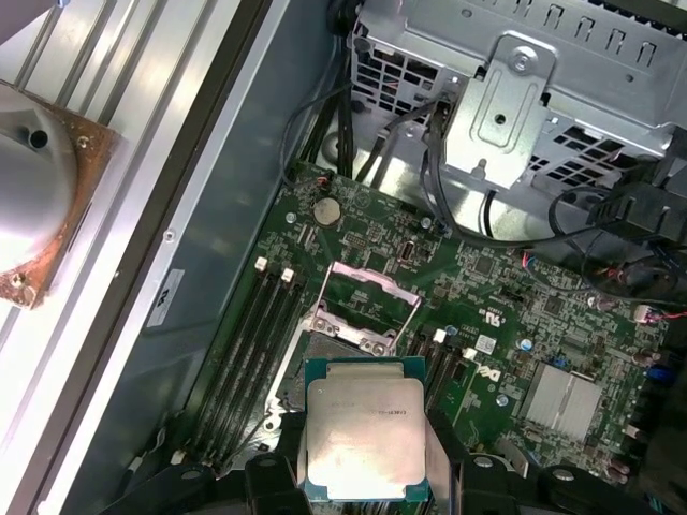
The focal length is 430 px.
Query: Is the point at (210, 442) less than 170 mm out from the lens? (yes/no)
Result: No.
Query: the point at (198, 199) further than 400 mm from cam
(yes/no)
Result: No.
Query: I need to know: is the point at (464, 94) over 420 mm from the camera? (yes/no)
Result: No.
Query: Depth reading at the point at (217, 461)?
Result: 300 mm.
